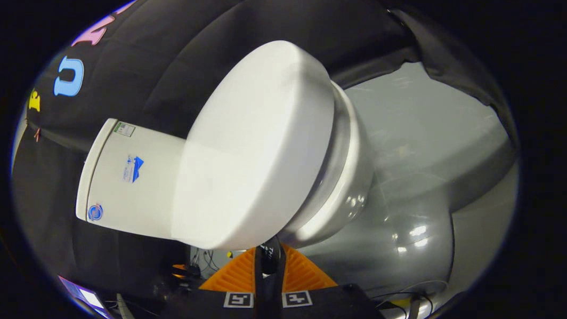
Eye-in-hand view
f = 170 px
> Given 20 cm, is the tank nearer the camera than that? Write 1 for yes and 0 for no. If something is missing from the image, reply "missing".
0
